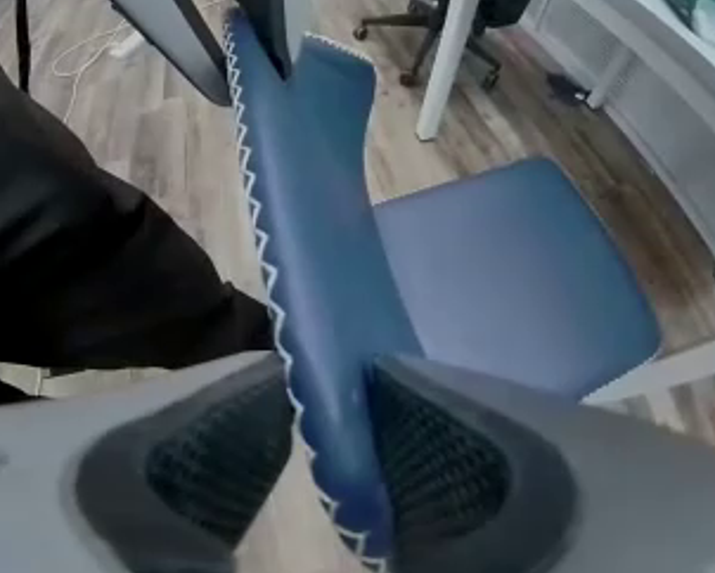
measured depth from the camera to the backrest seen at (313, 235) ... 0.131 m
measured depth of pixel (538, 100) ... 1.309 m
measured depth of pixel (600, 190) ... 1.154 m
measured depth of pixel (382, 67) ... 1.286 m
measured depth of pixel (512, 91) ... 1.315 m
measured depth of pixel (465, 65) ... 1.347 m
